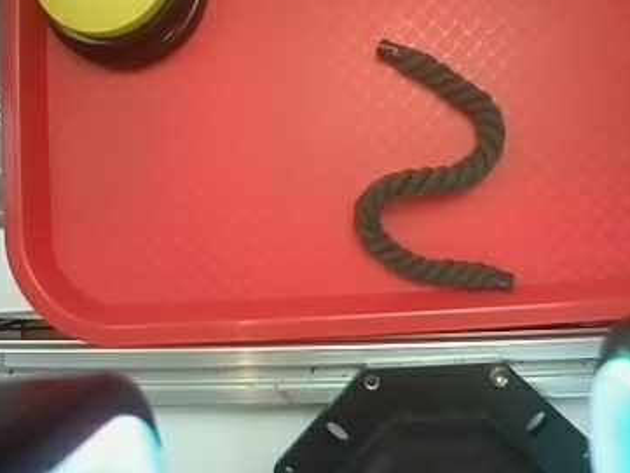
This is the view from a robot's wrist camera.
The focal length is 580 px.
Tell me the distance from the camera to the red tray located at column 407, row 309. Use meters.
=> 0.280
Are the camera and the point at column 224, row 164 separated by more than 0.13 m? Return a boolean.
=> True
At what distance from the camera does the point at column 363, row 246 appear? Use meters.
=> 0.288
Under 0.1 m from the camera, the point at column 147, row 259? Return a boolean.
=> False
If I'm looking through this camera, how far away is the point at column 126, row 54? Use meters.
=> 0.289
